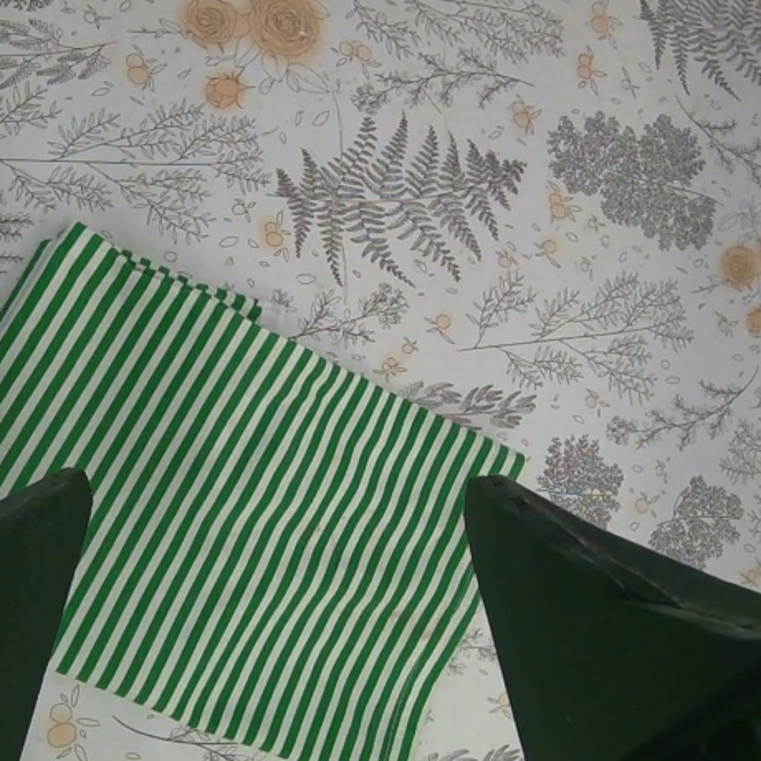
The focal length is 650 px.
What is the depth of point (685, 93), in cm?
42.4
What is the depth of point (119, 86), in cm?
32.9
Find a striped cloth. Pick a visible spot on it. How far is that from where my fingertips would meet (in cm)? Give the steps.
Where the fingertips would meet: at (274, 486), depth ≈ 14.9 cm
Striped cloth: at (253, 546), depth ≈ 32.1 cm
Ahead = object depth - fingertip depth = 32.1 - 14.9 = 17.2 cm
Right of the fingertips ≈ -1.4 cm
Down from the fingertips ≈ 5.2 cm
Straight-line distance = sqrt(ahead^2 + right^2 + down^2) = sqrt(17.2^2 + (-1.4)^2 + 5.2^2) = 18.0 cm
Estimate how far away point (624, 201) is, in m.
0.404
